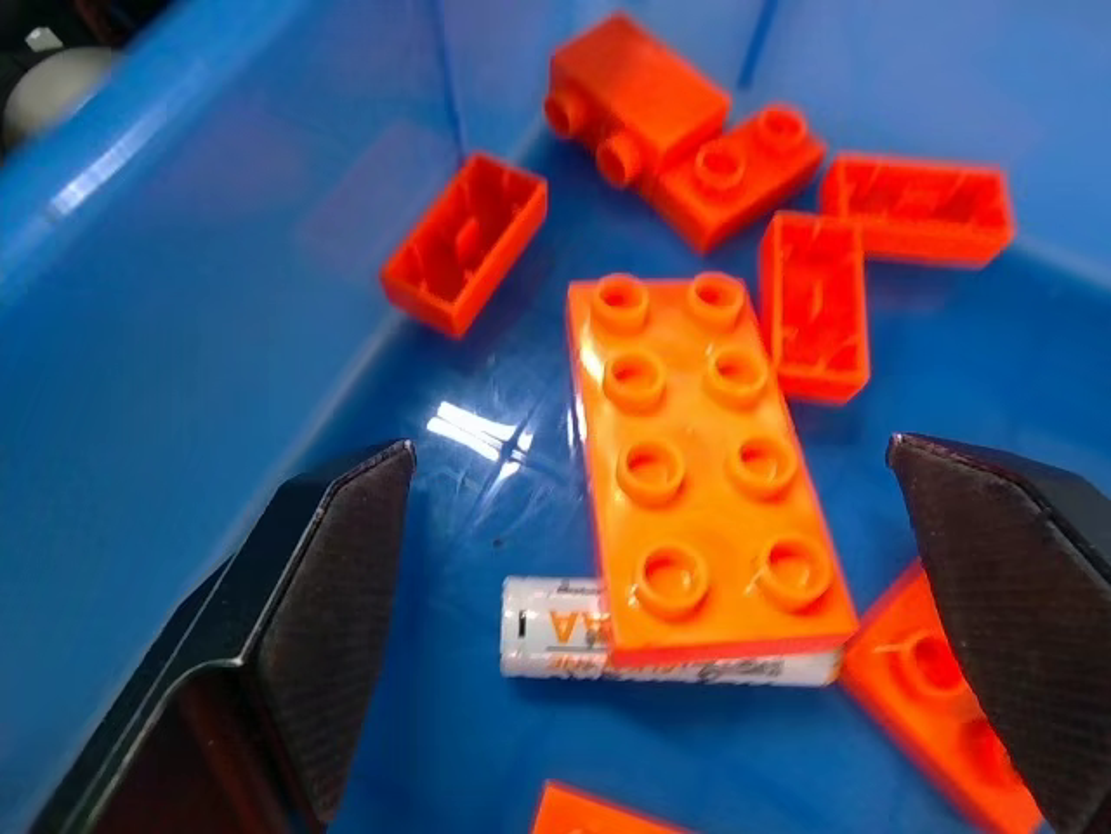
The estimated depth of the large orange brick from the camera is 0.103 m.
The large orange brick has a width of 0.032 m.
